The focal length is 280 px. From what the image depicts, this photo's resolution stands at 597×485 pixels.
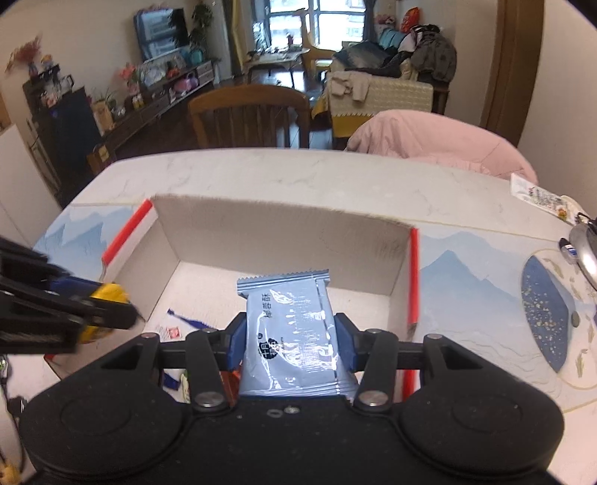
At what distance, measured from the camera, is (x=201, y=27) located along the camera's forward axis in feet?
9.946

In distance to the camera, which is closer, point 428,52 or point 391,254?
point 391,254

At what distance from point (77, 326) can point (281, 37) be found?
501.0 cm

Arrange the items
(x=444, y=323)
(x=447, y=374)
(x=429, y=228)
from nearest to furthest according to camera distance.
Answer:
1. (x=447, y=374)
2. (x=444, y=323)
3. (x=429, y=228)

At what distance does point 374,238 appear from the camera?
0.243m

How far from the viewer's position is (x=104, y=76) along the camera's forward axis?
1977mm

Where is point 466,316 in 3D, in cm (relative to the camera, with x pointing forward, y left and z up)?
(26.9, -19.9, -7.1)

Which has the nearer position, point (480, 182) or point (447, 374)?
point (447, 374)

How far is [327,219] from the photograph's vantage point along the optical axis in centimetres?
24.4

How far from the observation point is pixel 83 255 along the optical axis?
381 mm

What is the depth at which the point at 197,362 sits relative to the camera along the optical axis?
0.073 m

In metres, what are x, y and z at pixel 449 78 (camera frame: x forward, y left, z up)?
(1.347, -1.027, 1.158)

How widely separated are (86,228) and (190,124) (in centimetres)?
269.1

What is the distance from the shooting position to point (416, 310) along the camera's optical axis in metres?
0.168

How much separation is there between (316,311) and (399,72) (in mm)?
1945

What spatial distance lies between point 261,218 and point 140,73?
348.6cm

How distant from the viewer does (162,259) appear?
312 mm
